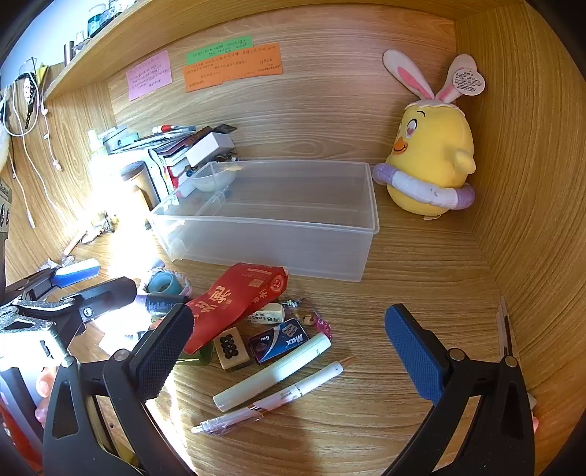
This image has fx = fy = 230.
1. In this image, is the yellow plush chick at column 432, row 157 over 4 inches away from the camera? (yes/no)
yes
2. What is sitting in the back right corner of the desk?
It is a yellow plush toy with bunny ears.
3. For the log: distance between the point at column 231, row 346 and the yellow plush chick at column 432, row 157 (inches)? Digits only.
12
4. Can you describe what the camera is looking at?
It shows a wooden desk with curved wooden sides, holding an assortment of small items in front of a clear plastic bin. A plush toy sits at the back, and paper notes are stuck to the wooden panel behind. Black gripper fingers reach in from the sides of the view.
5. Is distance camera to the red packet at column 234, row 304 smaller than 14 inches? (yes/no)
yes
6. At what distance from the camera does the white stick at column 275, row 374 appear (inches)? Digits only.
6
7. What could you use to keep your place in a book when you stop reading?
A bookmark
